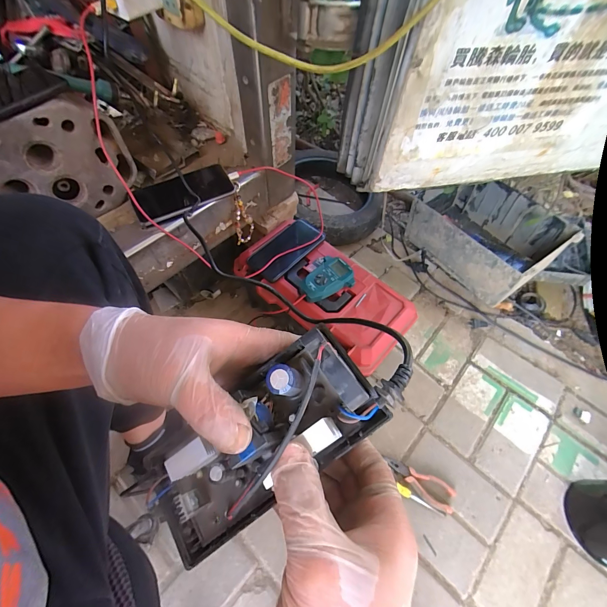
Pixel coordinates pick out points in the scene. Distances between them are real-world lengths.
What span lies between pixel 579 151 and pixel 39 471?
864 mm

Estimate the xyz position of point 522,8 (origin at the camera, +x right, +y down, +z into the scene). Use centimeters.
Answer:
(23.8, -32.0, 33.3)

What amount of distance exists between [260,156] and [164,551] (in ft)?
2.379

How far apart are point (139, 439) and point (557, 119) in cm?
81.7

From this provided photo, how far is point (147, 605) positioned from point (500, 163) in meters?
0.810

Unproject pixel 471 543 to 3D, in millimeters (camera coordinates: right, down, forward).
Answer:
(303, 432, 553)

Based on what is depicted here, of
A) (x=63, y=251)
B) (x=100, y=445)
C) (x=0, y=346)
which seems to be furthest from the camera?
(x=100, y=445)

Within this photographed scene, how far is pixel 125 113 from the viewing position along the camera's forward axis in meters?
0.537

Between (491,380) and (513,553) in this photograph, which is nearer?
(513,553)

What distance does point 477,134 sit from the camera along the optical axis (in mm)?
461

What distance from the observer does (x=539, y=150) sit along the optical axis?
508 mm

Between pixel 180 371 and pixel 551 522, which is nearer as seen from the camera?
pixel 180 371

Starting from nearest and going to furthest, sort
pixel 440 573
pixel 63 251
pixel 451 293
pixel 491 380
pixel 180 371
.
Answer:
pixel 180 371 → pixel 63 251 → pixel 440 573 → pixel 491 380 → pixel 451 293

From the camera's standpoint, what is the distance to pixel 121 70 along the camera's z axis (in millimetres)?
509

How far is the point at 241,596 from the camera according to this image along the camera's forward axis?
0.506m

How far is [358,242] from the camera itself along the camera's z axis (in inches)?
35.37

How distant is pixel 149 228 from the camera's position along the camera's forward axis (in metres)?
0.494

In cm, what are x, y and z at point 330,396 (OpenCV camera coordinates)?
(1.8, 6.2, 20.3)

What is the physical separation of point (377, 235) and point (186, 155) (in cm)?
56.6

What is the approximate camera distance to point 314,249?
640mm

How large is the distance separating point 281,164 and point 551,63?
0.416 m

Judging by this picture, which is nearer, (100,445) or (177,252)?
(100,445)

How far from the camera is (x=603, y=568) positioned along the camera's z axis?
54.6 cm
